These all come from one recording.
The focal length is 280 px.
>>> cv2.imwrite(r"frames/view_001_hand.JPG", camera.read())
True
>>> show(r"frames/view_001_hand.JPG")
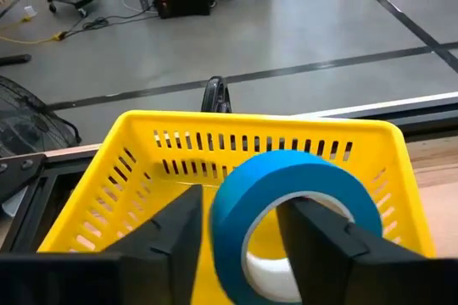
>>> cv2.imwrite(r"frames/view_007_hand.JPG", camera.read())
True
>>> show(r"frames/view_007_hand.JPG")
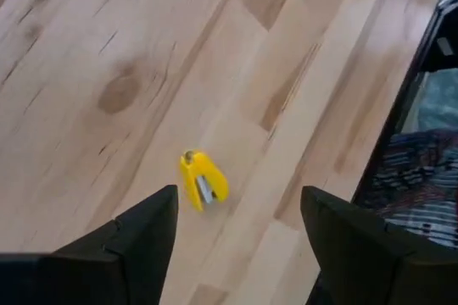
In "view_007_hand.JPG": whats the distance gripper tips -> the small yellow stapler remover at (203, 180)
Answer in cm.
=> 6.7
